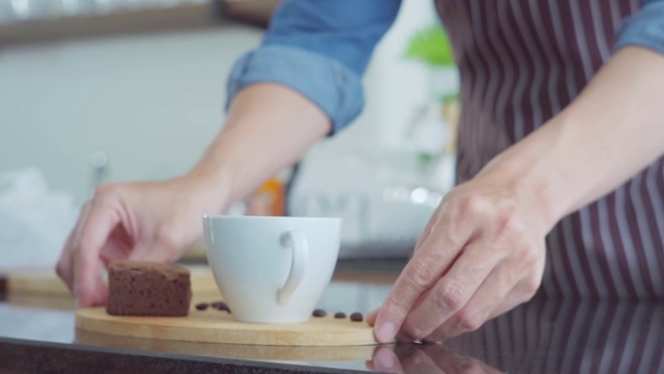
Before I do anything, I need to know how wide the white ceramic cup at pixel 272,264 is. 3.4 inches.
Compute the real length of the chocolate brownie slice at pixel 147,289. 2.3 inches.
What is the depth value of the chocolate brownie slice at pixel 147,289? 45.6 inches.
